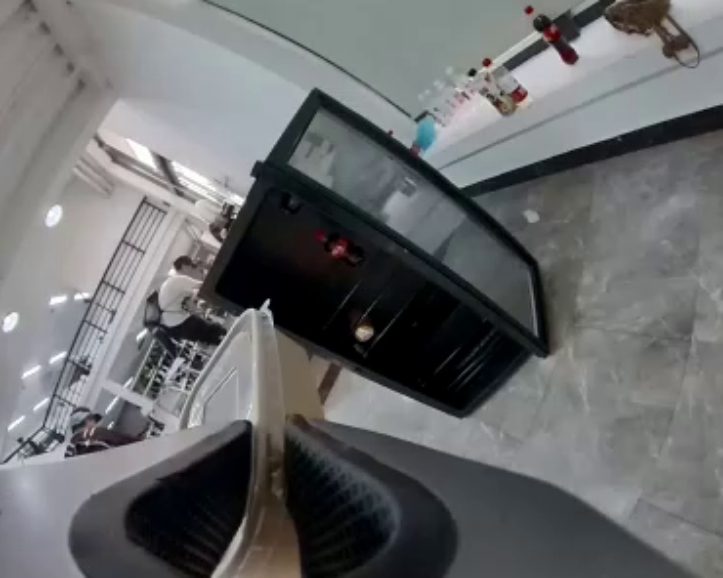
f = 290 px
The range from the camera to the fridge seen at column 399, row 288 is 41.8 in.
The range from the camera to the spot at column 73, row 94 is 64.3 in.
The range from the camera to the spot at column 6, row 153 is 46.0 in.
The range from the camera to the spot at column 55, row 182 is 67.7 in.
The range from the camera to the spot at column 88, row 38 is 47.8 in.
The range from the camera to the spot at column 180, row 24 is 46.6 in.
